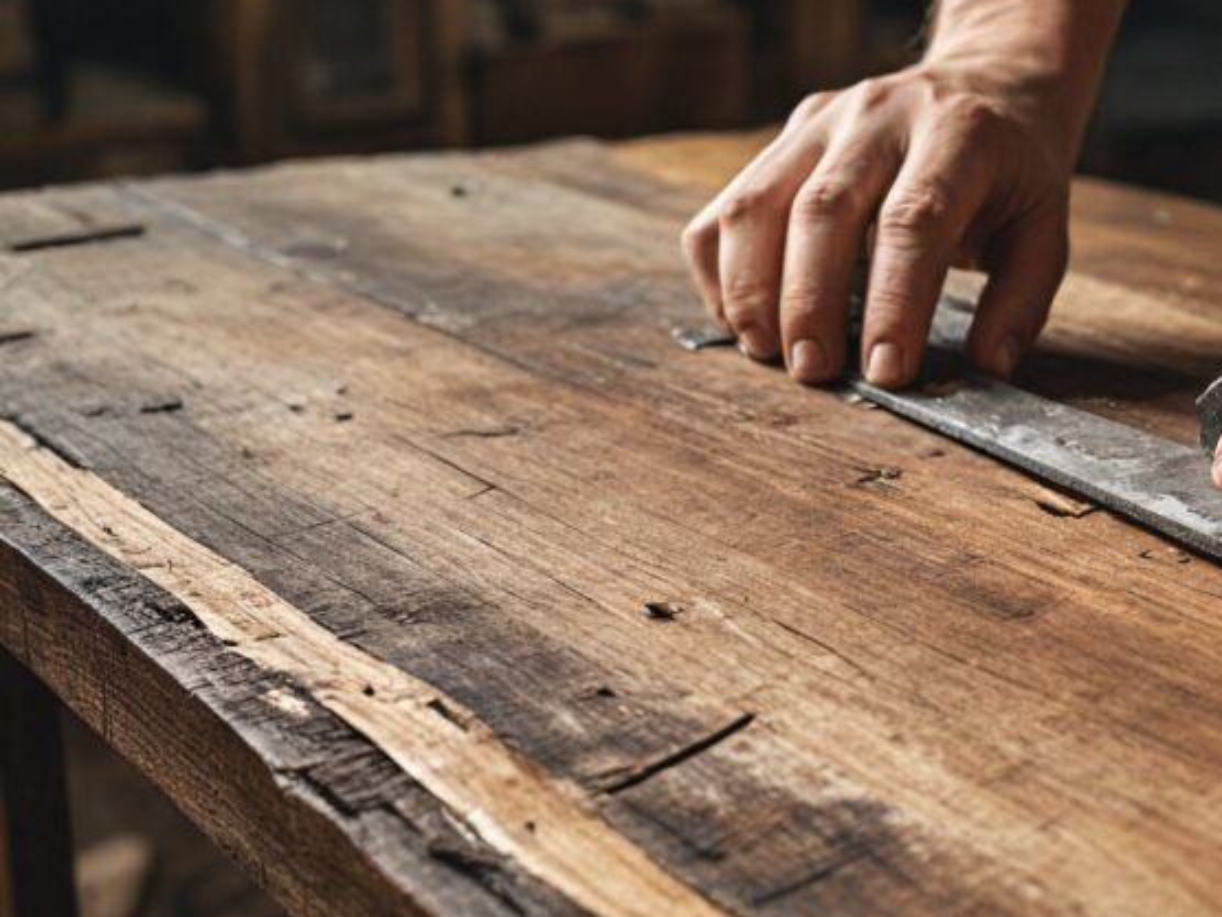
- Camera-to-wooden crate seen at 618,82 range? Measure in cm.
- 364 cm
